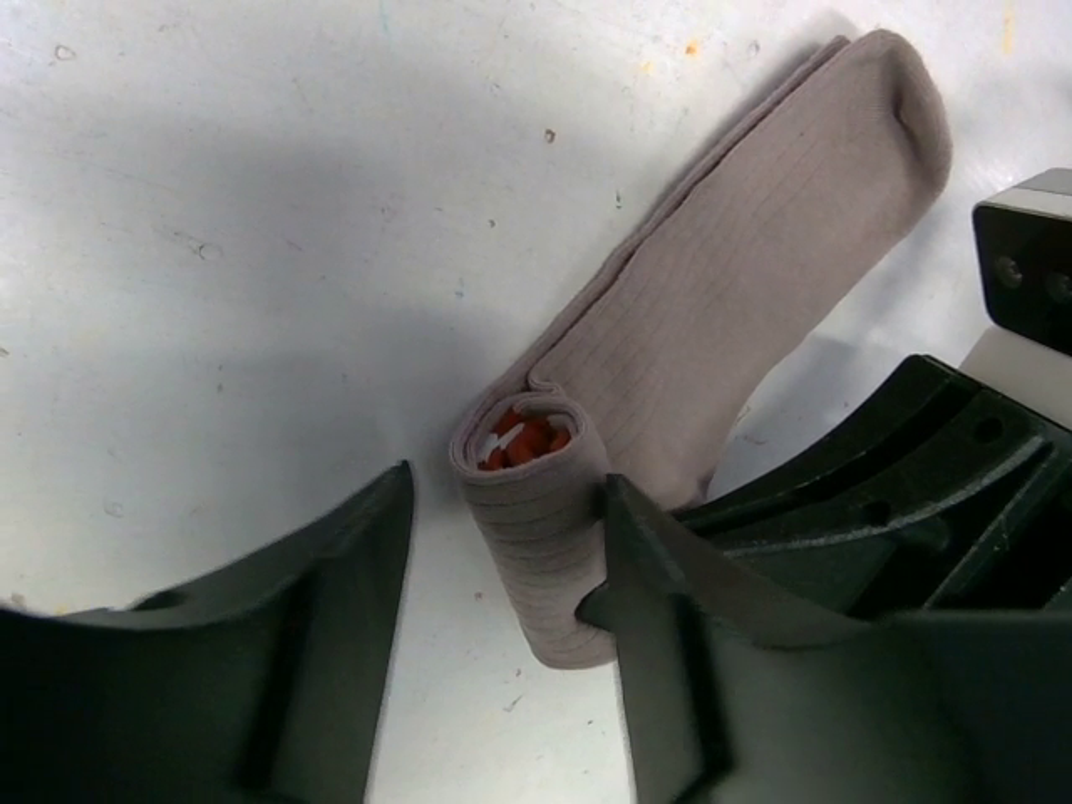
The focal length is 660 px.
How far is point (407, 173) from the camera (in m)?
0.132
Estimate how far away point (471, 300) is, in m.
0.152
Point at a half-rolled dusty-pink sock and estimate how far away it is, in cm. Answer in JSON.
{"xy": [821, 180], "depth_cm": 19.3}
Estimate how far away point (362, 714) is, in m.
0.106
